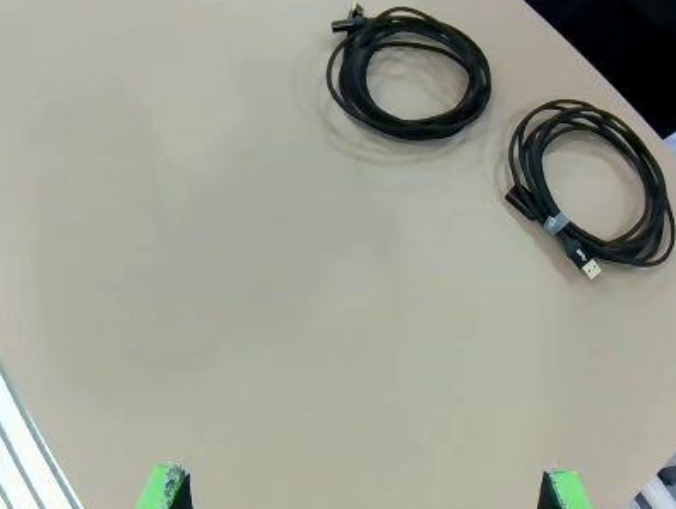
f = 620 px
Work out how far the bare table @ (139, 225) is from point (127, 453).
17.4 cm
How far into the scene is the bare table @ (139, 225), counting from the camera?
46.3 cm
How far off is point (456, 350) from point (38, 98)?
42.3 cm
How far away from the viewer does point (38, 98) sit?
50.3 cm
How far is point (113, 443) from where the picture was taken?
39.6 cm
Quick one: depth of point (295, 443)?
40.9 cm
What's the range from the camera to point (661, 146)?
55.1 cm
